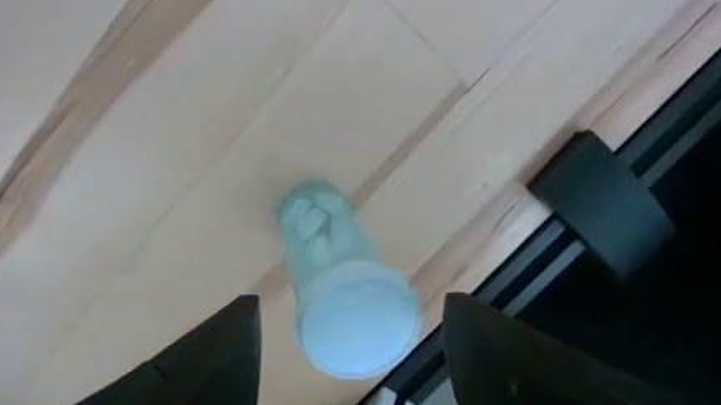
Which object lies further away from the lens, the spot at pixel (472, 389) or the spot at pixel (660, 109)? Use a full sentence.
As for the spot at pixel (472, 389) and the spot at pixel (660, 109), the farther away is the spot at pixel (660, 109).

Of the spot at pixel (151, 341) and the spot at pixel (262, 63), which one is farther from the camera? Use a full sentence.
Of the spot at pixel (262, 63) and the spot at pixel (151, 341), the one farther from the camera is the spot at pixel (151, 341).

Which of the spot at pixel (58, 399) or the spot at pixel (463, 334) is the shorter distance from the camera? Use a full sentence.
For the spot at pixel (58, 399) versus the spot at pixel (463, 334), closer to the camera is the spot at pixel (463, 334).

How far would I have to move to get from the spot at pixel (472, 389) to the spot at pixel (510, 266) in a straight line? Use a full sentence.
The estimated distance from the spot at pixel (510, 266) to the spot at pixel (472, 389) is 11.4 centimeters.

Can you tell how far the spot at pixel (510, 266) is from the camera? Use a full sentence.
In this image, the depth of the spot at pixel (510, 266) is roughly 20.1 centimeters.

